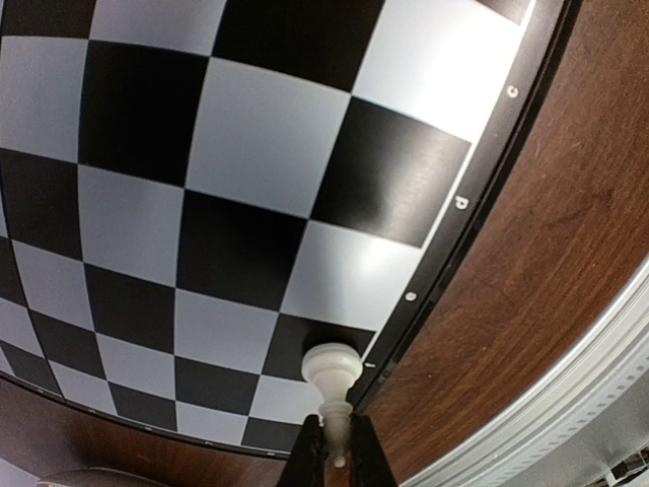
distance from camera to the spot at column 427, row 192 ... 8.1 centimeters
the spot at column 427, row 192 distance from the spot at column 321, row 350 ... 5.8 centimeters
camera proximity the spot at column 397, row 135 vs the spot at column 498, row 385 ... the spot at column 397, row 135
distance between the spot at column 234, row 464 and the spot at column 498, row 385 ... 17.2 centimeters
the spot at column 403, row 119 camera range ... 7.1 centimeters
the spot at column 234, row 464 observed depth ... 19.2 centimeters
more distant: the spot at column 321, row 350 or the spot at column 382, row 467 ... the spot at column 321, row 350
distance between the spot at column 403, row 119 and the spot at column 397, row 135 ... 0.4 centimeters
